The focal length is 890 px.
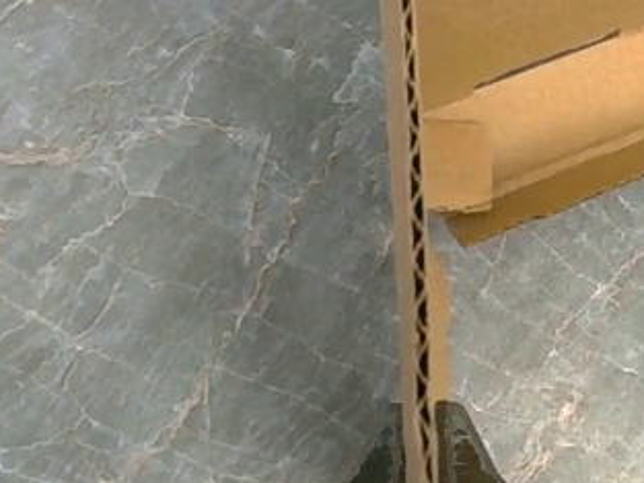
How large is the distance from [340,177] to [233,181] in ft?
0.09

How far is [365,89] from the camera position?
25.2 centimetres

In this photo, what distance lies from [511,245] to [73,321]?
11.7 cm

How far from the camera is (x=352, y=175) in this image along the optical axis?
0.805ft

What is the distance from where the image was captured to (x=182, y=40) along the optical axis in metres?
0.26

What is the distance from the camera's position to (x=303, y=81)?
0.25m

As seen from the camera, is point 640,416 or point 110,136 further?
point 110,136

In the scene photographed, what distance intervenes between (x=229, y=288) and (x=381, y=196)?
4.8cm

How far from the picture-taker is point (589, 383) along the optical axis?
230 millimetres

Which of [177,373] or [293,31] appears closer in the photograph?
[177,373]

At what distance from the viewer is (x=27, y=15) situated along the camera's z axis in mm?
258

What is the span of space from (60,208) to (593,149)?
140mm

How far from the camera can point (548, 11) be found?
0.647 feet

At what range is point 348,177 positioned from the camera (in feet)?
0.80

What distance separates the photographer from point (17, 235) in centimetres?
24.3

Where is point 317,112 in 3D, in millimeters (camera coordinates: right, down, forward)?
(0, -35, 250)

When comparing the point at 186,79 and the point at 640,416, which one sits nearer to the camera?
the point at 640,416

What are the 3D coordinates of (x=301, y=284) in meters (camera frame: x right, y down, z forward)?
(-0.005, 0.012, 0.238)

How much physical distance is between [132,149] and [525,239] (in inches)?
4.27

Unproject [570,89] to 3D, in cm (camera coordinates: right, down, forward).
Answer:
(6.4, -3.9, 22.4)

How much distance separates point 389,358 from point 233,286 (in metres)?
0.04
